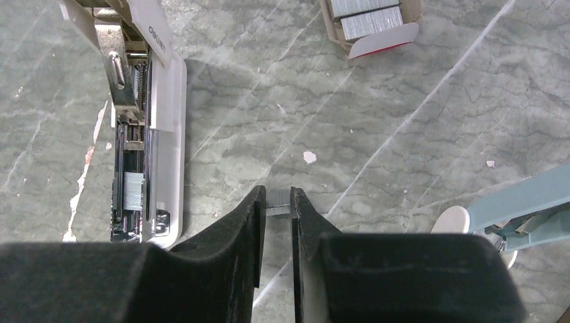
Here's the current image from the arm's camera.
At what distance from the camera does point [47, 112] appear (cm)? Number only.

16.2

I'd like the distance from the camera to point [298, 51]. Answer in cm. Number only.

15.8

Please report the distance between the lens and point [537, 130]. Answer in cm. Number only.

15.5

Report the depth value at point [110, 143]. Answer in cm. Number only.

16.2

